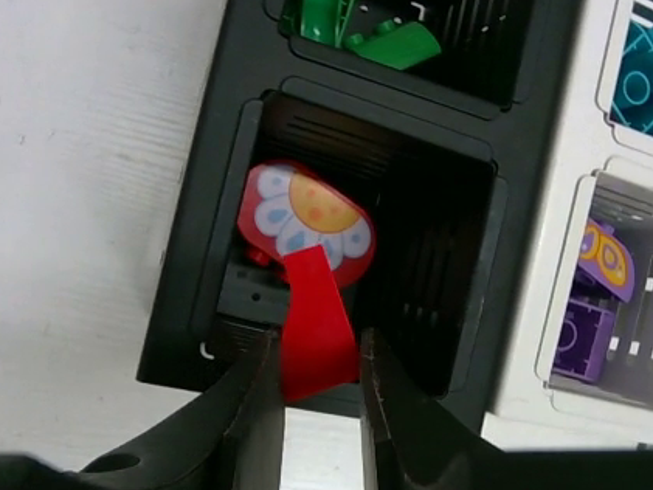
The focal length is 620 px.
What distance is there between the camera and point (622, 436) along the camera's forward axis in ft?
0.670

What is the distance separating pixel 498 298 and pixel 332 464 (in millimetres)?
163

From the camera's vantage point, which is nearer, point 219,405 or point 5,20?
point 219,405

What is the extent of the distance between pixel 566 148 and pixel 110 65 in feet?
0.666

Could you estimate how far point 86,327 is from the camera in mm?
283

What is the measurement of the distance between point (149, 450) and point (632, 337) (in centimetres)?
23.9

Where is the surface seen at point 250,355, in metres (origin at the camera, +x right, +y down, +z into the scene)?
(-0.015, 0.022, 0.123)

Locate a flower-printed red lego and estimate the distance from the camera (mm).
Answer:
[307,216], 251 mm

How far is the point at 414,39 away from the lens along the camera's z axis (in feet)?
0.818

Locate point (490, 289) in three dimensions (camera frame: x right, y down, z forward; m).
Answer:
(0.052, 0.014, 0.191)

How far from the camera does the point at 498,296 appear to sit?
19.2 centimetres

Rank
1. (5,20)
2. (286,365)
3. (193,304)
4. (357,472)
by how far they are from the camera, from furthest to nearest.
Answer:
(357,472) → (5,20) → (193,304) → (286,365)

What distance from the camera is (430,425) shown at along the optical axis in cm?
8.5

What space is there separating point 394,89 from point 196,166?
0.062 meters

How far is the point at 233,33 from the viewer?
170 mm

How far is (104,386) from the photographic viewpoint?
0.934ft

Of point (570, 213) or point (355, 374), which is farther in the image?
point (570, 213)

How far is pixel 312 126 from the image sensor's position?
7.91 inches
